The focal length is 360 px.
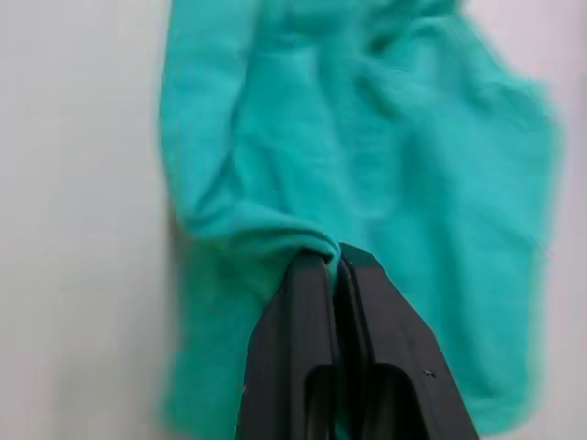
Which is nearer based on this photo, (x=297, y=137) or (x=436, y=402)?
(x=436, y=402)

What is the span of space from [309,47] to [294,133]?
0.145 ft

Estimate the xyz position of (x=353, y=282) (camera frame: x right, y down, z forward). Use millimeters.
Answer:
(13, 13, 73)

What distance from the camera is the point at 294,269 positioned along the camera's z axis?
76 millimetres

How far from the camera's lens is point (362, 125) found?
15.4 cm

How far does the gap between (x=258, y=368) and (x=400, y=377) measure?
23mm

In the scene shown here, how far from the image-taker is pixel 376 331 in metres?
0.062

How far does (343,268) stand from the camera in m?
0.078

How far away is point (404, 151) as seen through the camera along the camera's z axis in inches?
6.43

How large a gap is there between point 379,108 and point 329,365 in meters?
0.128

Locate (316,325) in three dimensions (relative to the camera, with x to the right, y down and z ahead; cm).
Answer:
(0.5, 1.9, 6.4)

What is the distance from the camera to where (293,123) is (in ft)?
0.409

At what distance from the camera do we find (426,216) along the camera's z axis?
15.9cm

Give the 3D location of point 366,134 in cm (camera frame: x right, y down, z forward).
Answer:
(3.3, -3.7, 15.4)

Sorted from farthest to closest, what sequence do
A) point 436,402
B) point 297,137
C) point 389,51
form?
point 389,51, point 297,137, point 436,402

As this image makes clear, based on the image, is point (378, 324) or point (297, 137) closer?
point (378, 324)

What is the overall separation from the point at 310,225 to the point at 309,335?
30 millimetres

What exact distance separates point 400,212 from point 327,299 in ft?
0.315

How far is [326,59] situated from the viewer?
0.484 ft

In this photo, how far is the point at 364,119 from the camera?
0.155 meters

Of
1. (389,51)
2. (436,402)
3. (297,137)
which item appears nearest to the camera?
(436,402)

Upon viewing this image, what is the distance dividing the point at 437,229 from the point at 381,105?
2.36 inches

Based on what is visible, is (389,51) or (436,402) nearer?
(436,402)
